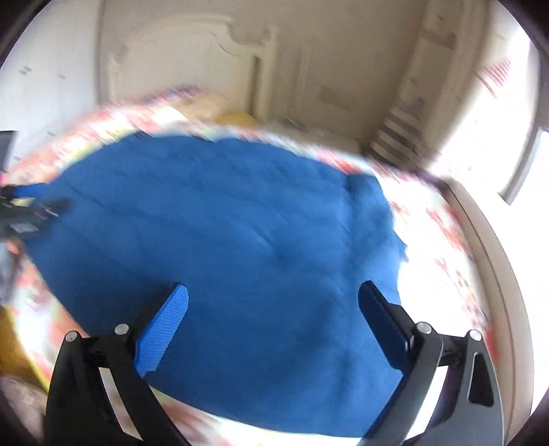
Measured from the camera, point x=398, y=105 is 634 millimetres away.
Given point x=249, y=357 and the cover near x=436, y=240, the farther one from the lens is the cover near x=436, y=240.
Point x=434, y=273 is at a depth of 227 millimetres.
The distance from the camera to point x=277, y=355 is 105 millimetres.
The segment joining point x=277, y=355 and the cover near x=436, y=240 has a length of 323 millimetres.
